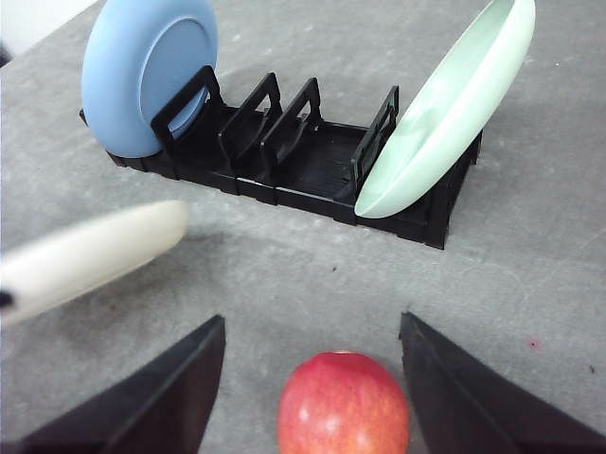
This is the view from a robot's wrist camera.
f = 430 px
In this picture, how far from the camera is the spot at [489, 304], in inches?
12.8 inches.
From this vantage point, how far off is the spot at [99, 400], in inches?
3.1 inches.
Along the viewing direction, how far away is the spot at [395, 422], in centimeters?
23.7 centimeters.
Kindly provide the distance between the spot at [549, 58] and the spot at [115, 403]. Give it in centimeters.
55.8 centimeters.
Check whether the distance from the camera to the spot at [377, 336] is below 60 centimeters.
Yes.
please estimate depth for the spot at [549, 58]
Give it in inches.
19.2 inches.
